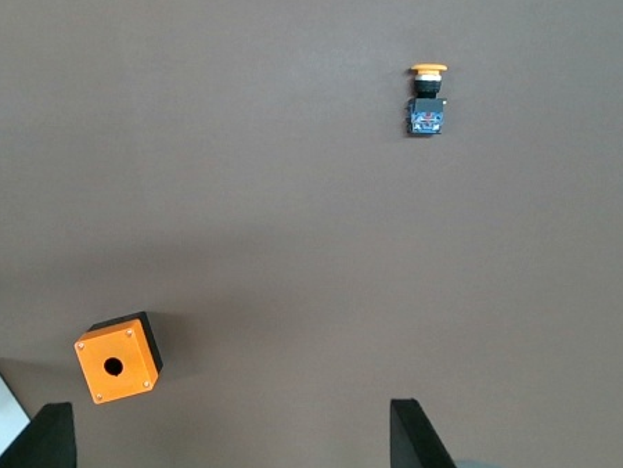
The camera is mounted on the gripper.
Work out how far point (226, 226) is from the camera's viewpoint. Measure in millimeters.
643 millimeters.
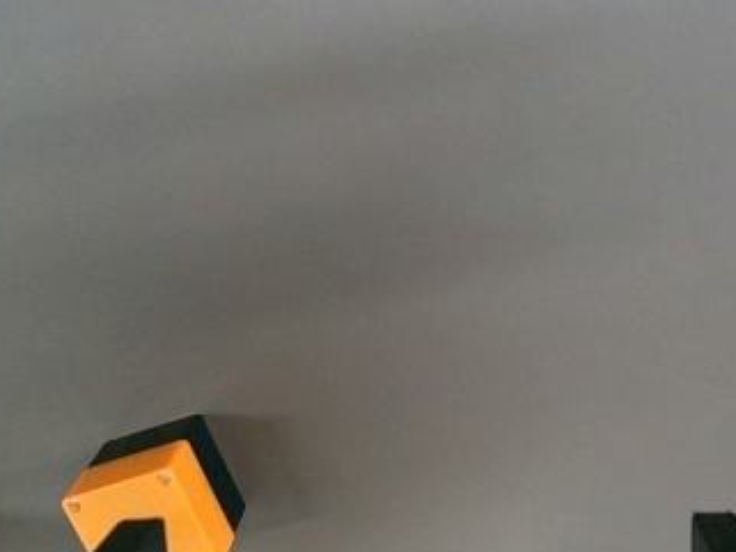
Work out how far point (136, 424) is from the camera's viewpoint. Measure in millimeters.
612 millimeters.
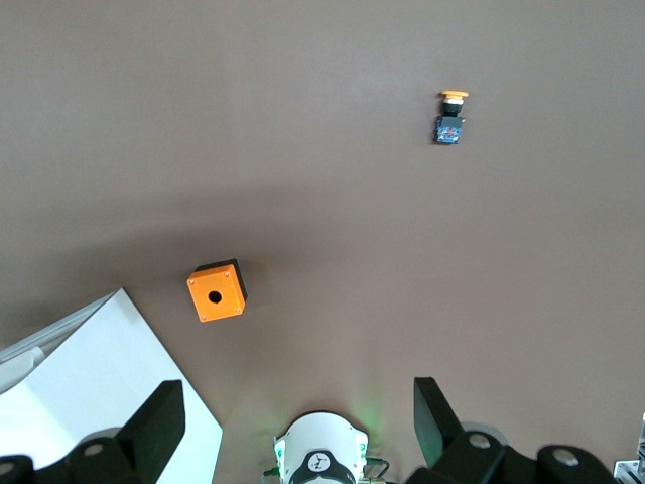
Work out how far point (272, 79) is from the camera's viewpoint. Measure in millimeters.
597 millimeters.
